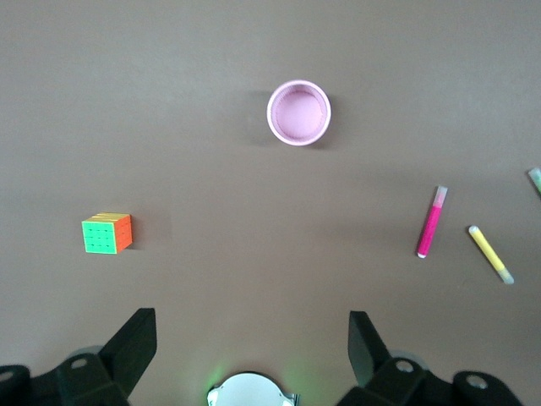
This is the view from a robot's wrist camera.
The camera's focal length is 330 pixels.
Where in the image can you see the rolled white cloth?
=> I don't see any rolled white cloth in this image.
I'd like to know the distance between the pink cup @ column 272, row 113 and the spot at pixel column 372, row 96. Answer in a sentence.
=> The distance of the pink cup @ column 272, row 113 from the spot at pixel column 372, row 96 is about 177mm.
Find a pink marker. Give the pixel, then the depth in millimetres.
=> column 432, row 221, 576mm
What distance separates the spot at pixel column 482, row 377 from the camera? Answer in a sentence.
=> By my estimate, the spot at pixel column 482, row 377 is 96mm from the camera.
